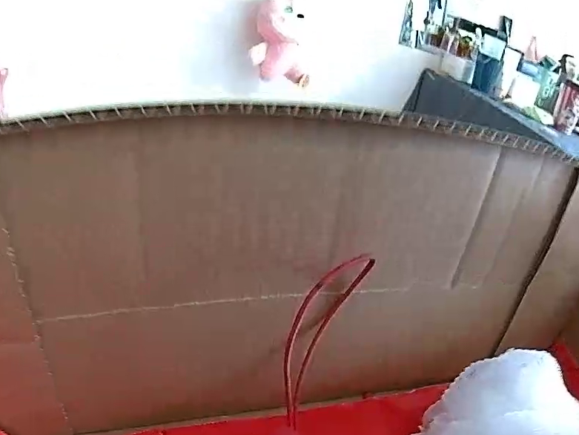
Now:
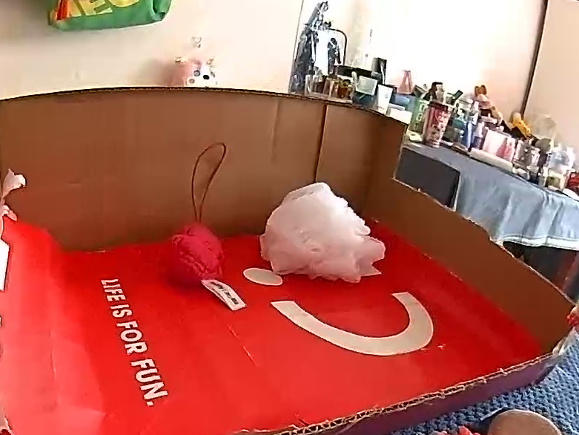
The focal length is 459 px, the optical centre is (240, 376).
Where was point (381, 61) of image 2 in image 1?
[507, 20]
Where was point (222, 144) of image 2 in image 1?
[366, 257]
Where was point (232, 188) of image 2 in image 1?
[366, 327]
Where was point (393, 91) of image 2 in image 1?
[520, 57]
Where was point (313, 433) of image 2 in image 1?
out of view
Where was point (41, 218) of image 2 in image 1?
out of view
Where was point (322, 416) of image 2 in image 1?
out of view
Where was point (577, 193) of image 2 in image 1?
out of view
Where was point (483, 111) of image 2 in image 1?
out of view
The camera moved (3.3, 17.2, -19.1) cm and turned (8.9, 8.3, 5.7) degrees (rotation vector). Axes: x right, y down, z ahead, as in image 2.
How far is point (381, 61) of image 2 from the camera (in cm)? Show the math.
Match in image 1: (507, 20)
Lens distortion: too large to triangulate
Estimated depth: about 129.3 cm
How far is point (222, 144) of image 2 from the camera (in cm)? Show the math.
Match in image 1: (366, 257)
Lens distortion: too large to triangulate
Estimated depth: about 34.9 cm
